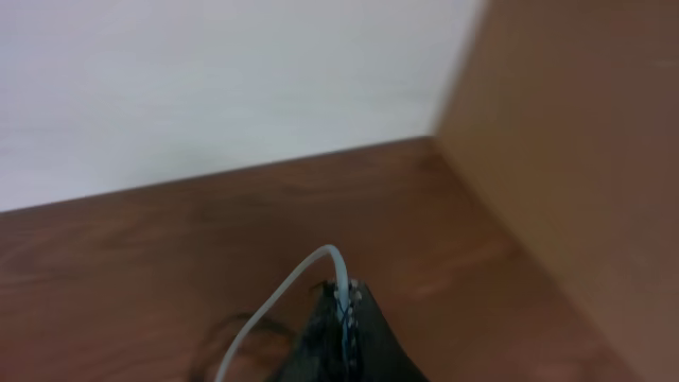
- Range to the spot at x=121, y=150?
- Roughly 0.535 m.
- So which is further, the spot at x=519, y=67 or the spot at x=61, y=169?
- The spot at x=519, y=67.
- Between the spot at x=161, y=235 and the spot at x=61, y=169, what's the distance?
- Roughly 0.175 m.
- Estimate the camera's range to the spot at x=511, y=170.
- Roughly 0.652 m.
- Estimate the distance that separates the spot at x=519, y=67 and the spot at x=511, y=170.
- Roughly 0.186 m.
